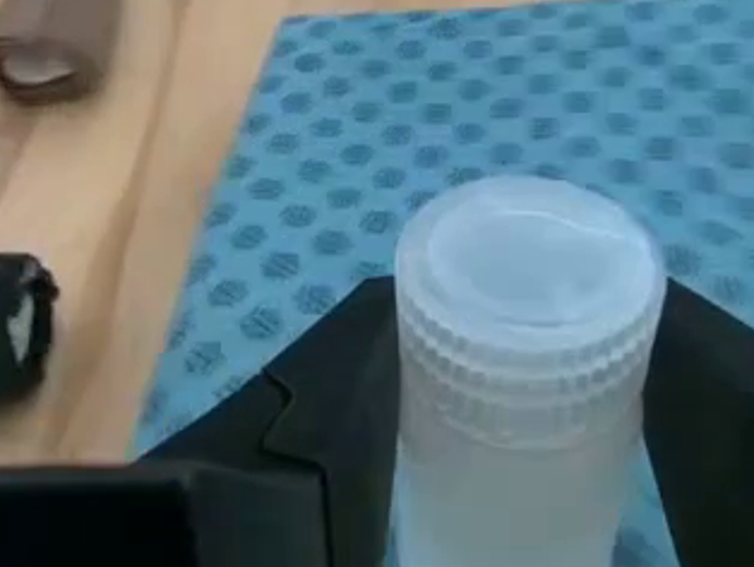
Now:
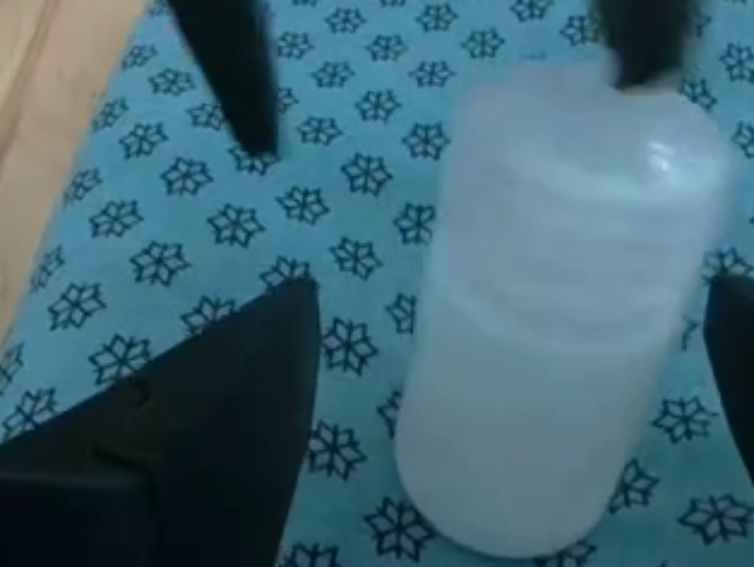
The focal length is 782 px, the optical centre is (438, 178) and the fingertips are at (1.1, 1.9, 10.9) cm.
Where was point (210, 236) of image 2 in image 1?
[299, 308]
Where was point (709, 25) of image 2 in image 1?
[681, 150]
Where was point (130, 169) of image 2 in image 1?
[239, 258]
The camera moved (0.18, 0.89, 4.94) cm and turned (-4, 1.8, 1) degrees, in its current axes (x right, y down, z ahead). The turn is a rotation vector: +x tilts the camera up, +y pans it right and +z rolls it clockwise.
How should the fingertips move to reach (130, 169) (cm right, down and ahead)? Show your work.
In image 1: (239, 258)
Lens distortion: small
With the camera's turn undone = (239, 258) rotated by (4, -1.8, -1) degrees = (215, 207)
Shift in x = 215 - 130 = 85 px
Pixels from centre = 215 - 438 = -223 px
Depth = (focal length * move right - pixels from centre * move ahead) / shift = (782 * 0.18 - (-223) * 4.94) / 85 = (140.76 - (-1101.62)) / 85 = 1242.38 / 85 = 14.6 cm
Right of the camera = (x - centre x) * depth / focal length = (130 - 438) * 14.6 / 782 = -5.8 cm
Down from the camera = (y - centre y) * depth / focal length = (169 - 178) * 14.6 / 782 = -0.2 cm
Offset = (right, down, depth) - fingertips = (-5.8, -0.2, 14.6) - (1.1, 1.9, 10.9) = (-6.9, -2.1, 3.7) cm
Between the fingers? no
